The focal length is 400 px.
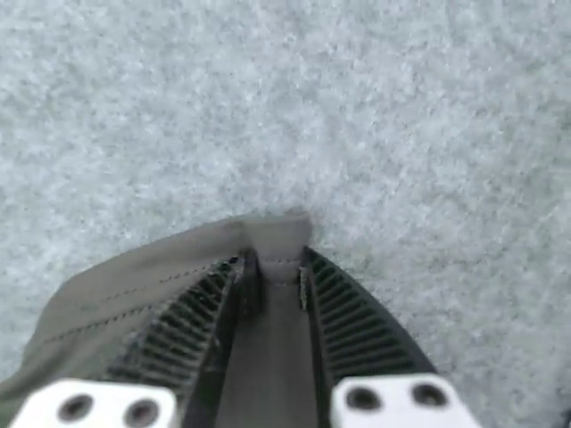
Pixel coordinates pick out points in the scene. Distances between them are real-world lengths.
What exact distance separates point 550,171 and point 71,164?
0.470 feet

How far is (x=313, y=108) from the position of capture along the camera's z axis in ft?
0.390

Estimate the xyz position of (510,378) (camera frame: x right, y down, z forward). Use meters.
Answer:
(0.074, 0.055, 0.132)

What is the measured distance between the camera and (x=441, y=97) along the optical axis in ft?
0.397

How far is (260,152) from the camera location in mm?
119

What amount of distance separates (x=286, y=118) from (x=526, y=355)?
0.108 m

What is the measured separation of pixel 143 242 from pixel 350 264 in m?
0.062

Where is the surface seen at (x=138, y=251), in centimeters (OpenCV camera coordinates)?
(-4.2, 1.2, 11.9)

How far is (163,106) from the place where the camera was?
0.116 meters

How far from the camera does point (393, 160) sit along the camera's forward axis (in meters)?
0.122

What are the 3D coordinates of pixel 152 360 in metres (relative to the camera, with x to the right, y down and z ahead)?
(-0.027, 0.032, 0.085)

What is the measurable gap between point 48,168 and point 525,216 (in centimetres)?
14.3

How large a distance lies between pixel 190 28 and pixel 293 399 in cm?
11.3

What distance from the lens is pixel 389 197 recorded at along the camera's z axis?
0.123 meters

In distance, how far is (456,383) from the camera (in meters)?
0.131

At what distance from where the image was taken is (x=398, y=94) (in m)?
0.120

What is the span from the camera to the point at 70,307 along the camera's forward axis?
119mm
